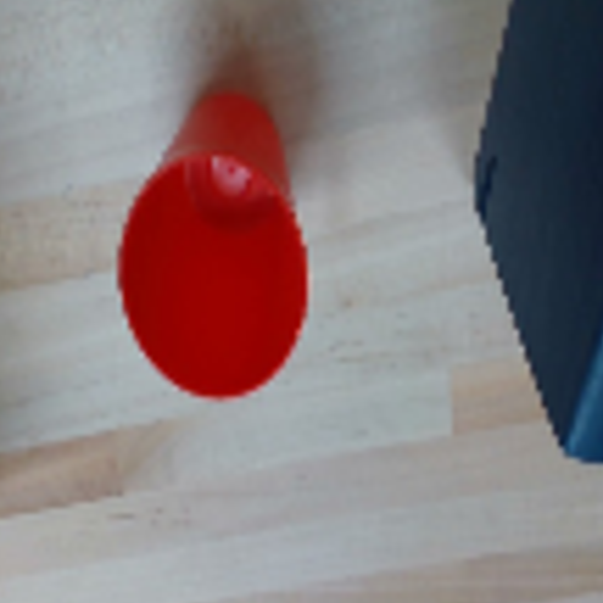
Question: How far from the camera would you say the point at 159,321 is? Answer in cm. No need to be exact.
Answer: 28

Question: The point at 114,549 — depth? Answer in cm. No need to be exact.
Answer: 42

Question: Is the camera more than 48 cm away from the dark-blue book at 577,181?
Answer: No.

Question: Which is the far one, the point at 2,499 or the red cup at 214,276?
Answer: point at 2,499

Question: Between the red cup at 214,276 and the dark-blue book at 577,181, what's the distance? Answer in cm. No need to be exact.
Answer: 16

